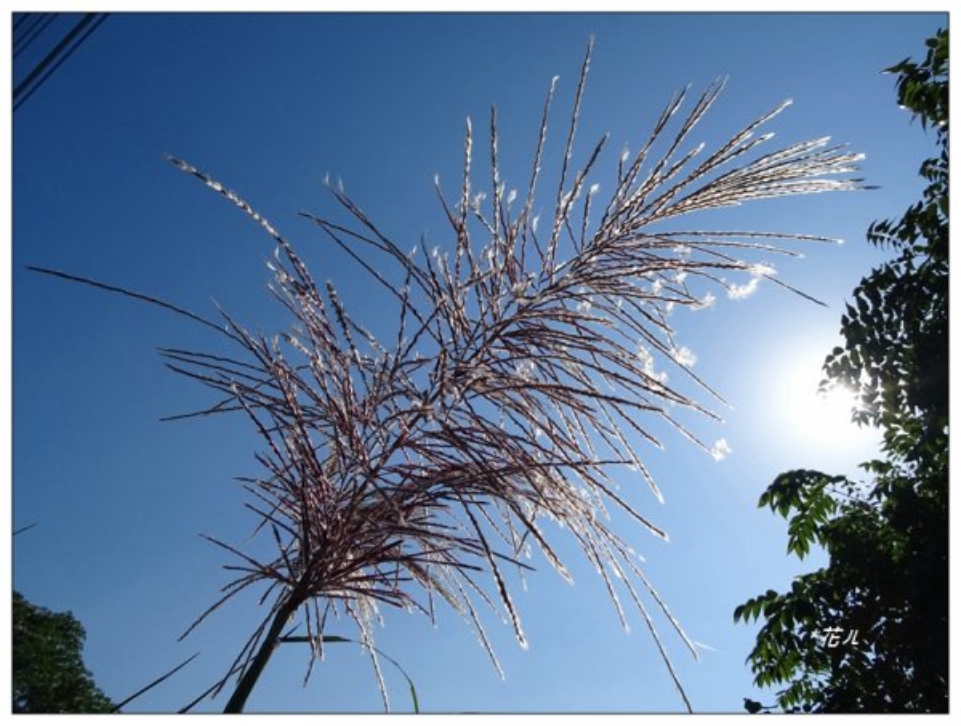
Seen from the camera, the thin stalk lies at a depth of 42.6 centimetres.
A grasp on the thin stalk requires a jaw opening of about 0.7 centimetres.
